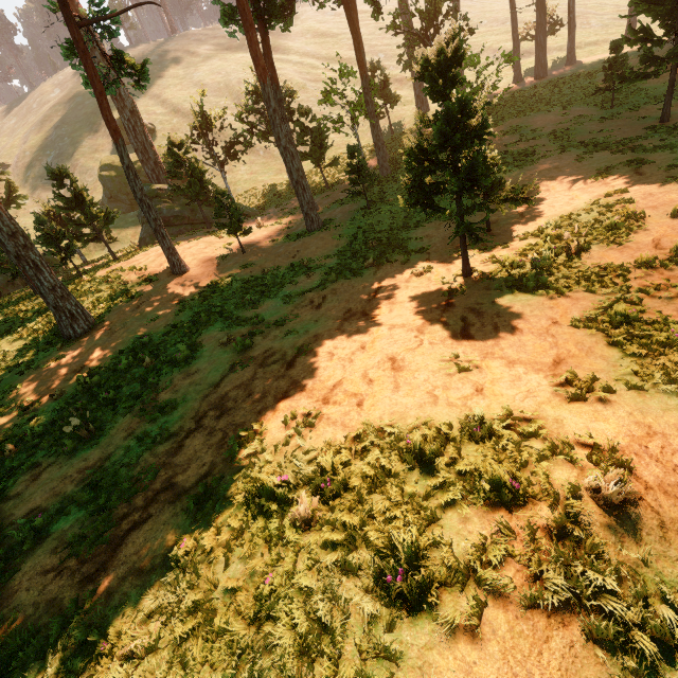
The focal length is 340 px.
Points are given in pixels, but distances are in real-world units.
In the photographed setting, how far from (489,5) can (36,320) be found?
266 ft

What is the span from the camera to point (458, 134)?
7758 millimetres

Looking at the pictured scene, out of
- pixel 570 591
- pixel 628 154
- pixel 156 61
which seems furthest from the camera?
pixel 156 61

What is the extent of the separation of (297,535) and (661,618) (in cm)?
380

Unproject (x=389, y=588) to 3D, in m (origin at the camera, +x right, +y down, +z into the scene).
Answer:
(0.53, 2.64, 3.59)

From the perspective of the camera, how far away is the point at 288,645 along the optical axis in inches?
134

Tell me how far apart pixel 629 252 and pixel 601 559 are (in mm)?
8761

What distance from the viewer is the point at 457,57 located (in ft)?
25.6

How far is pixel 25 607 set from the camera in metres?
5.05

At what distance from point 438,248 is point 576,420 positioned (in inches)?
409

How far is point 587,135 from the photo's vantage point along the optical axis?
20.5 meters

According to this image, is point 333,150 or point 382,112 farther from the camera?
point 333,150

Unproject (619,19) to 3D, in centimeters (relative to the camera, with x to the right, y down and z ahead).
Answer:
(3642, -4152, 4406)

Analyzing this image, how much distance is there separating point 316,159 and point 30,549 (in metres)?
27.3

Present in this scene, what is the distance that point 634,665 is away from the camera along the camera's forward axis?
9.93 ft

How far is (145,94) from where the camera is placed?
173ft

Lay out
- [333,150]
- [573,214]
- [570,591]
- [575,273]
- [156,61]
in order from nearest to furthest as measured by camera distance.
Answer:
[570,591] < [575,273] < [573,214] < [333,150] < [156,61]

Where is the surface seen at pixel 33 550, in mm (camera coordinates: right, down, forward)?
(-5448, 3767, 6043)

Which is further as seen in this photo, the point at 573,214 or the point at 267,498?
the point at 573,214

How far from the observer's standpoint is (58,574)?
537cm

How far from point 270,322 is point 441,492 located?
8.81 m

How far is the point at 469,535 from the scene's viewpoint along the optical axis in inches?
149

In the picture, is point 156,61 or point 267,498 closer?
point 267,498
